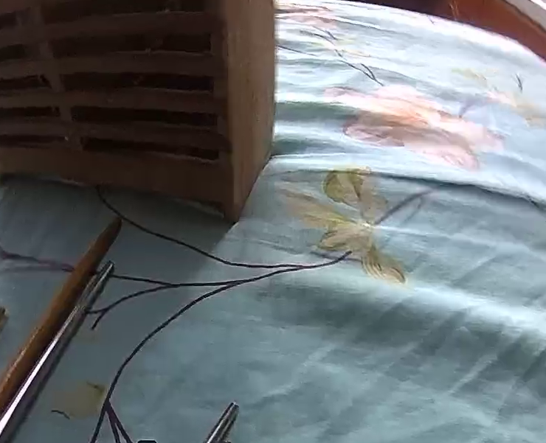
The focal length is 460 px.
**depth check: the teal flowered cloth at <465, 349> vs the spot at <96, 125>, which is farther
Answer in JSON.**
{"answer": "spot at <96, 125>"}

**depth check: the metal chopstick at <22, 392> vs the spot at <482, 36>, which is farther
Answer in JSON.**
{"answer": "spot at <482, 36>"}

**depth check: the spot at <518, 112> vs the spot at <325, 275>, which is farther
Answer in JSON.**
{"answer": "spot at <518, 112>"}

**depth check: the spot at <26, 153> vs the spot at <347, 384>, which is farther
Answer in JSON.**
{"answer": "spot at <26, 153>"}

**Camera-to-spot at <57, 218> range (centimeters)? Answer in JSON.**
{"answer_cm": 19.0}

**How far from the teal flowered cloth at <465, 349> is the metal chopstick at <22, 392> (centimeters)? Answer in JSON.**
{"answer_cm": 15.3}

